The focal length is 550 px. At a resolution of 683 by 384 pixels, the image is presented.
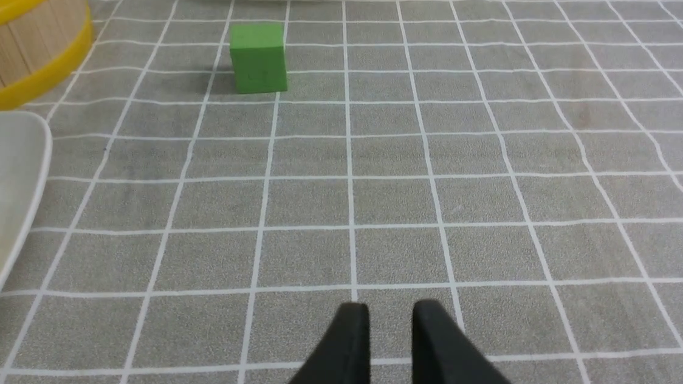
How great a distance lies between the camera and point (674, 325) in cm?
24.8

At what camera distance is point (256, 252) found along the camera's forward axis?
0.283 metres

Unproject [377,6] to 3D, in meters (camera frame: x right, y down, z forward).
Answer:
(0.032, -0.164, 0.492)

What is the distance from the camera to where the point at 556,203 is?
0.307 m

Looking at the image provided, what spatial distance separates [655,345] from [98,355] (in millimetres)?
245

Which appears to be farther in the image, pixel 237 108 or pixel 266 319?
pixel 237 108

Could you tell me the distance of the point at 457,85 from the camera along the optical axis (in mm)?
398

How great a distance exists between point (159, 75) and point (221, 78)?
0.045m

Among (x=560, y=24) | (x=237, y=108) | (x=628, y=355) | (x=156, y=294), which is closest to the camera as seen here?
(x=628, y=355)

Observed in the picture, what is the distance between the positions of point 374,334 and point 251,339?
54mm

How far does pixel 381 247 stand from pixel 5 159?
21.6 cm

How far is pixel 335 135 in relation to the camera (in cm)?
35.5

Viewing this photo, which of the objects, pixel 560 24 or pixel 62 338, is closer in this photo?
pixel 62 338

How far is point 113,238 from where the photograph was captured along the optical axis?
11.48 inches

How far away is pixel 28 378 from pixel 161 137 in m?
0.165

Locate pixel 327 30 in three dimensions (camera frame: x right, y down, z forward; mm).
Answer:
(-12, -134, 460)

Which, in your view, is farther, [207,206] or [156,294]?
[207,206]

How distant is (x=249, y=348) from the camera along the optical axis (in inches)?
9.57

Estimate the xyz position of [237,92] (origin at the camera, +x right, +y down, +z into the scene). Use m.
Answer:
(-0.073, -0.070, 0.391)

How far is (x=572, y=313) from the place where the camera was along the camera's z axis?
0.833 ft

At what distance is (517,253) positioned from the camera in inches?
11.04

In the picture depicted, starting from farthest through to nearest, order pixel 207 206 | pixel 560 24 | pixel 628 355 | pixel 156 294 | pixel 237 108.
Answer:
pixel 560 24 > pixel 237 108 > pixel 207 206 > pixel 156 294 > pixel 628 355

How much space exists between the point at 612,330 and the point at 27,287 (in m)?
0.273
